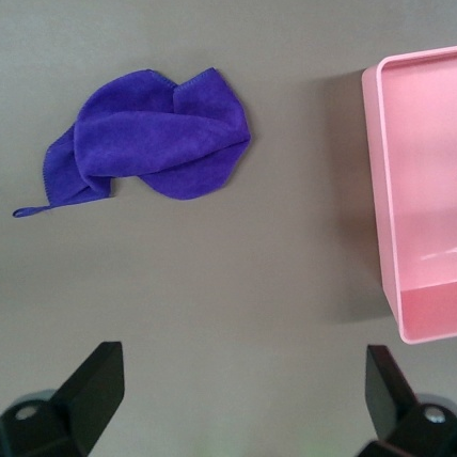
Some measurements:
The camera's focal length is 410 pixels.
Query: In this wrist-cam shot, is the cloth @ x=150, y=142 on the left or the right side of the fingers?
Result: left
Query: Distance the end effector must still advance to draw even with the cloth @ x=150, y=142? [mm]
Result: 312 mm
